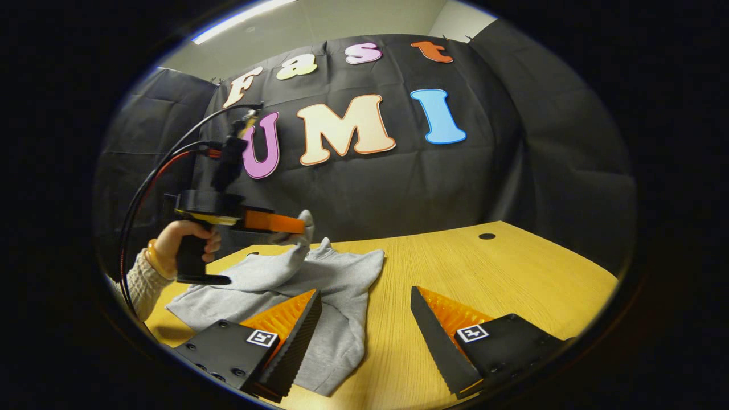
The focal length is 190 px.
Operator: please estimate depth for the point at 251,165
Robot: 69.7 cm, roughly.
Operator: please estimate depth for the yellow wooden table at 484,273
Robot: 27.8 cm, roughly.
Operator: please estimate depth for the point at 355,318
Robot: 21.5 cm, roughly.
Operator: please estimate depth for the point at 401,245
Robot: 54.5 cm, roughly.
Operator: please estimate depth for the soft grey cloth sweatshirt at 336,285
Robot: 31.3 cm, roughly.
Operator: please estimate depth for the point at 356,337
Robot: 17.8 cm, roughly.
